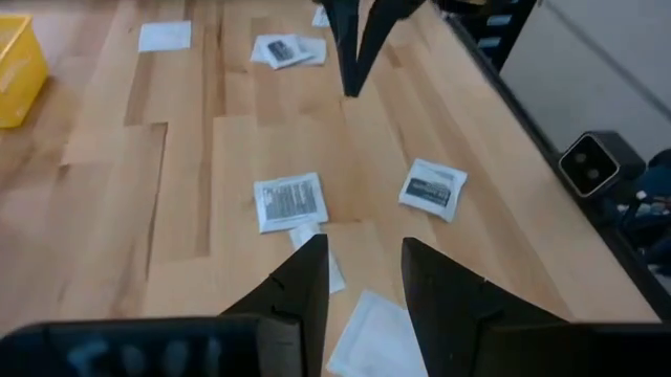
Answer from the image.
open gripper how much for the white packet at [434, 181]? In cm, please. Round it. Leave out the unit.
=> 5
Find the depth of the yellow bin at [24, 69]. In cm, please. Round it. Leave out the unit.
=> 32
